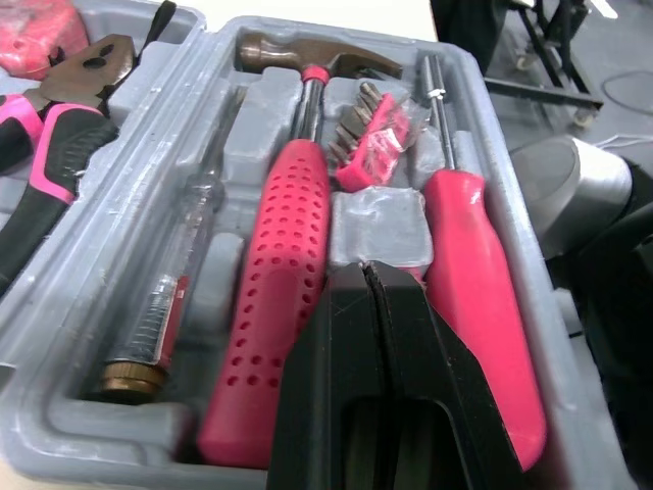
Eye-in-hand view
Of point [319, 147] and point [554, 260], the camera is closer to point [319, 147].
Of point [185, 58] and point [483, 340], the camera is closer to point [483, 340].
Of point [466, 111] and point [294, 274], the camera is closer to point [294, 274].
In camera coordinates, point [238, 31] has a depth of 186 millimetres.
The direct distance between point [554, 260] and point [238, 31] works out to 246 millimetres.
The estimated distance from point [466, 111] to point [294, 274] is 112 millimetres.
